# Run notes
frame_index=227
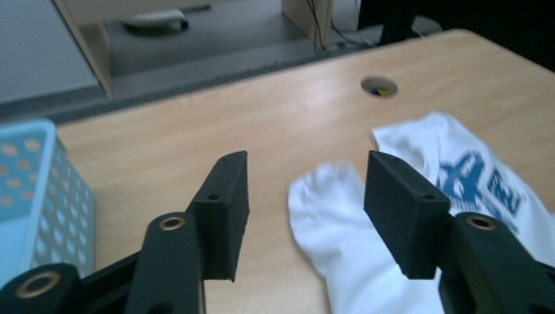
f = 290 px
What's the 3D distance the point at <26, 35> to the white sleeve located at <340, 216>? about 1.31 m
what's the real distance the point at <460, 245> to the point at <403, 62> about 0.42 m
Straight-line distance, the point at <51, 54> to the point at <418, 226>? about 1.41 m
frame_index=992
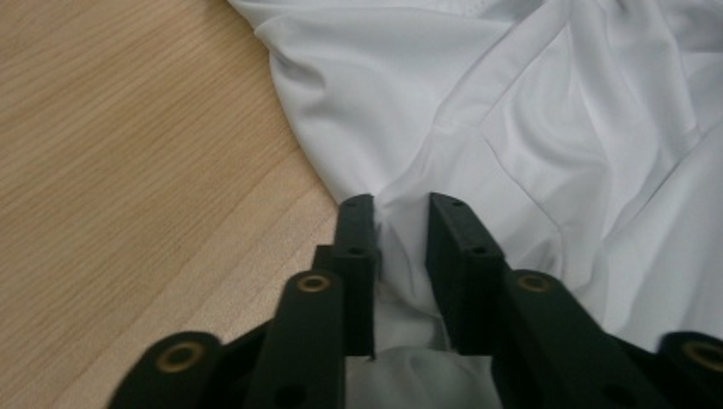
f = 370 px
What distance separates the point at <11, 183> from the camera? about 0.11 m
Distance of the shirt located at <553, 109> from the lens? about 0.12 m
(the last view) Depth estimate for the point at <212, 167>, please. about 0.12 m
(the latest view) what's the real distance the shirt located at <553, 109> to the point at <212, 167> about 0.11 m
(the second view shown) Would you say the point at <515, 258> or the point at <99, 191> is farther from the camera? the point at <99, 191>
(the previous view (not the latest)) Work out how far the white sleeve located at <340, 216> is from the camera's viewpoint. about 0.25 m
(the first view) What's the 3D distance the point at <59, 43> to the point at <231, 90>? about 1.08 m
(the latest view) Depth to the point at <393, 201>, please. about 0.10 m
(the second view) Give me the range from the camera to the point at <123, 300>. about 0.11 m
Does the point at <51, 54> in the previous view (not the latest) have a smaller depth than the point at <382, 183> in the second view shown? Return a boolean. false
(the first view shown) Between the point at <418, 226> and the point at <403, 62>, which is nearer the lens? the point at <418, 226>
